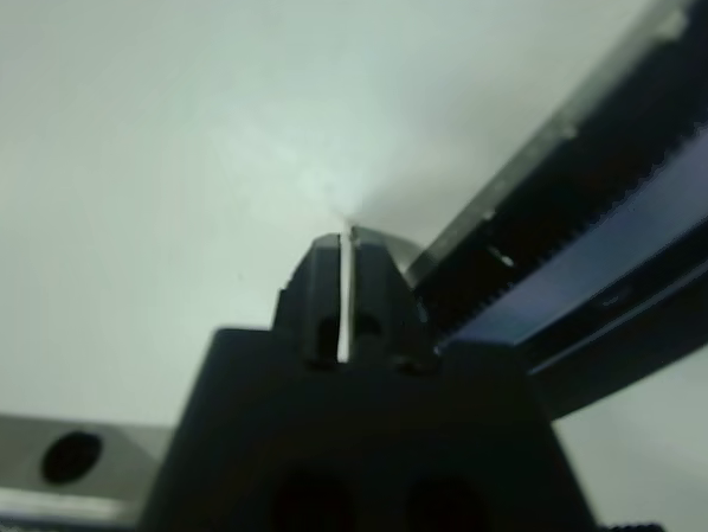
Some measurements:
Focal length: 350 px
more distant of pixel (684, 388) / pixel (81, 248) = pixel (81, 248)
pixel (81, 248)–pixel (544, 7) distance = 22 cm
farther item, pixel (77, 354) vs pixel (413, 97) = pixel (77, 354)
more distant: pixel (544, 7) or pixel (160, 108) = pixel (160, 108)
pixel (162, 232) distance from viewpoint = 16 cm
